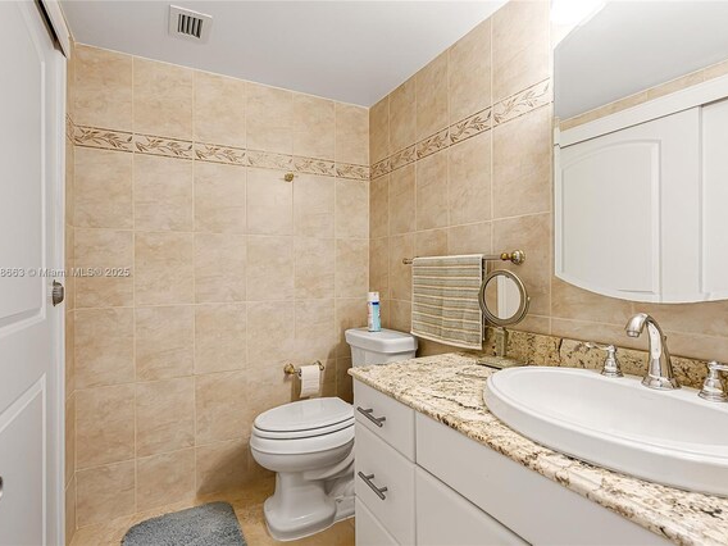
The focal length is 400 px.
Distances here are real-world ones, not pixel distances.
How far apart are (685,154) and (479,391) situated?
769mm

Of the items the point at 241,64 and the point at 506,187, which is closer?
the point at 506,187

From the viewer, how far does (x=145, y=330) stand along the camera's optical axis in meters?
1.89

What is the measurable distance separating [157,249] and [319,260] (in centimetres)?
81

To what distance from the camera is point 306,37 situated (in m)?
1.71

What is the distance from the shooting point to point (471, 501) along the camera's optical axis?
2.81 feet

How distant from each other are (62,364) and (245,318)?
2.60 ft

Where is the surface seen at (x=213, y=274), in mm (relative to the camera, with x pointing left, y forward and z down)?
(753, 2017, 9)

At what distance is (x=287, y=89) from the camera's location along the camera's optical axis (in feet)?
7.14

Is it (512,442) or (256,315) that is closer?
(512,442)

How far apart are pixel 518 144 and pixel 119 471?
7.24 feet

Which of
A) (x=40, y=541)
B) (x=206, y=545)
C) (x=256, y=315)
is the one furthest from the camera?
(x=256, y=315)

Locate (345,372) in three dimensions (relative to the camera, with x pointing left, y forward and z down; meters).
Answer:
(0.11, 2.36, 0.59)

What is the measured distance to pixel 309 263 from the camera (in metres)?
2.23

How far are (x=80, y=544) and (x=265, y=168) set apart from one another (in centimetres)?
186

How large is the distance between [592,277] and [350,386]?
62.0 inches

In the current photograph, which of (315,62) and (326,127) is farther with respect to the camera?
(326,127)

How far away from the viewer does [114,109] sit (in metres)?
1.84

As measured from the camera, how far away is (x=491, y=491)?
79cm

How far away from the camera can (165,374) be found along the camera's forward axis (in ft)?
6.34

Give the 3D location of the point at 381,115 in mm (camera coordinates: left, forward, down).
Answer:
(-101, 2279, -901)

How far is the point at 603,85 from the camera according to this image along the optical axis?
1.13 meters

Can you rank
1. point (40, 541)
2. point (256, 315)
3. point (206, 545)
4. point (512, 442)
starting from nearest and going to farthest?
point (512, 442) < point (40, 541) < point (206, 545) < point (256, 315)
